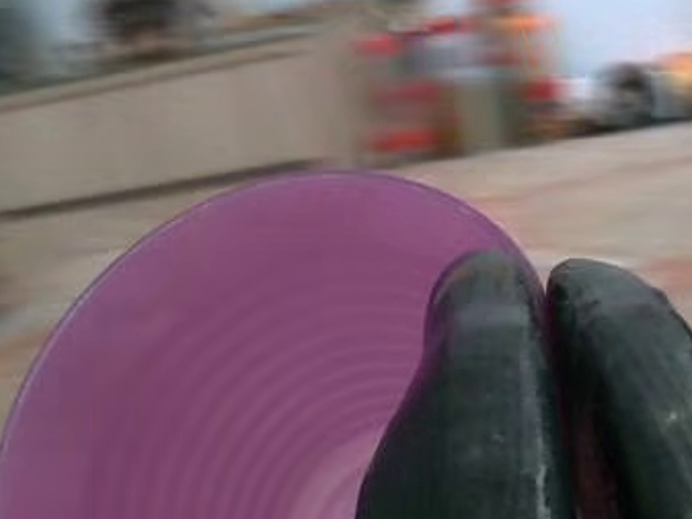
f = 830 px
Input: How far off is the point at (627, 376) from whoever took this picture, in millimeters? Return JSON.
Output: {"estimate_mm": 67}
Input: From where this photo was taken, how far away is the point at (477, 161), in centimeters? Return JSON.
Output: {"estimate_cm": 95.9}
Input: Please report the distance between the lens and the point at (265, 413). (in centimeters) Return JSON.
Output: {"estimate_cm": 14.8}
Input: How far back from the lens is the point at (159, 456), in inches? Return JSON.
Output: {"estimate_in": 5.5}
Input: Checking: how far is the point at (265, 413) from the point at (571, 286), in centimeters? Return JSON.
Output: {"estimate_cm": 7.7}
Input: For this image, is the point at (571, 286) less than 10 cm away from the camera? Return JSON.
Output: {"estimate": true}
